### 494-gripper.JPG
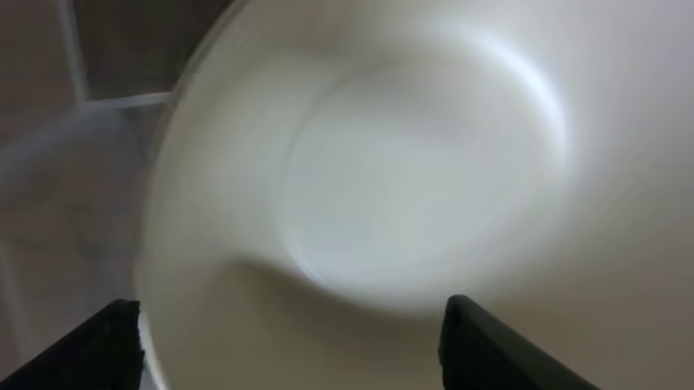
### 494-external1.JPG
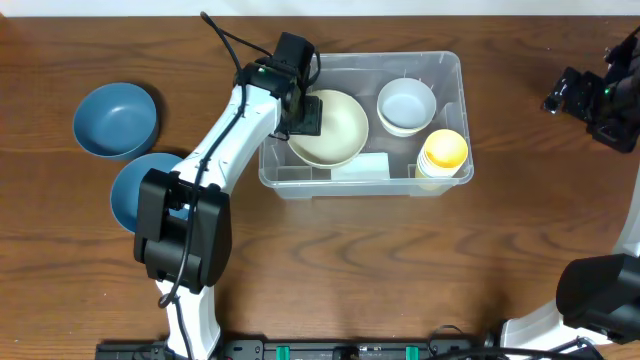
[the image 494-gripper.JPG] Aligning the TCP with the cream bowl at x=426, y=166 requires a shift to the right.
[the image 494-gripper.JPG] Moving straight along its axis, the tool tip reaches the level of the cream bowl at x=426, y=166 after 81mm.
